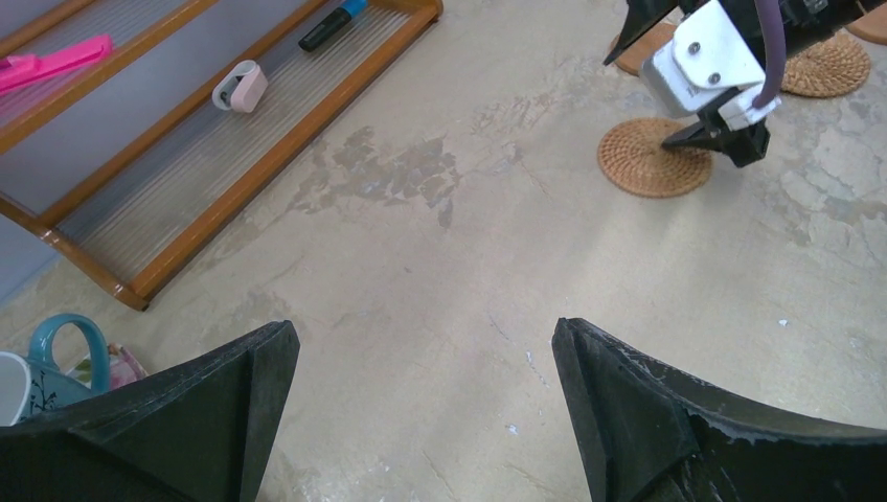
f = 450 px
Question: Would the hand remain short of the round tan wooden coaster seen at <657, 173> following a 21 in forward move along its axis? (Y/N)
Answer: N

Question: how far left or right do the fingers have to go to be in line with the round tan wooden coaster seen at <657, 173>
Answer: right by 7.7 in

